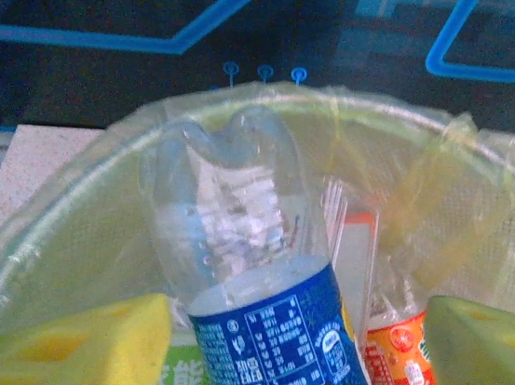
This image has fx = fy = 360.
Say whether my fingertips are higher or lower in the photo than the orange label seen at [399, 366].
higher
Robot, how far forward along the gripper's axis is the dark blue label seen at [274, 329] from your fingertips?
10 millimeters
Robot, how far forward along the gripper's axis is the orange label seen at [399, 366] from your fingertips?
70 millimeters
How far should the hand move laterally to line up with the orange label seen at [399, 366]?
60 millimeters right
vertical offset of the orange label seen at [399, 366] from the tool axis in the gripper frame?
118 millimeters down
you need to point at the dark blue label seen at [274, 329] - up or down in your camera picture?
down
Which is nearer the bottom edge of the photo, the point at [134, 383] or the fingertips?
the point at [134, 383]
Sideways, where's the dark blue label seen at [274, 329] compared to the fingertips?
7 millimeters left
